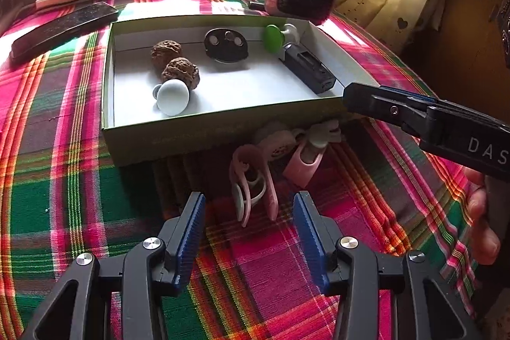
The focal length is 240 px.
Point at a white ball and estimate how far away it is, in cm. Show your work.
Location: (173, 93)
Edge pixels: (157, 105), (188, 89)
Apparent span = sqrt((188 - 157)**2 + (105 - 89)**2) = 35 px
True span ~ 2.4 cm
Distance from the camera = focal length * true span / apparent span = 240 * 2.4 / 35 = 16.5 cm
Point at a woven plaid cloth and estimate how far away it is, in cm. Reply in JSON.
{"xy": [260, 291], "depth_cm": 10.7}
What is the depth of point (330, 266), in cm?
6.8
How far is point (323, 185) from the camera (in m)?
0.162
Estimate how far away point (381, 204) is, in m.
0.161
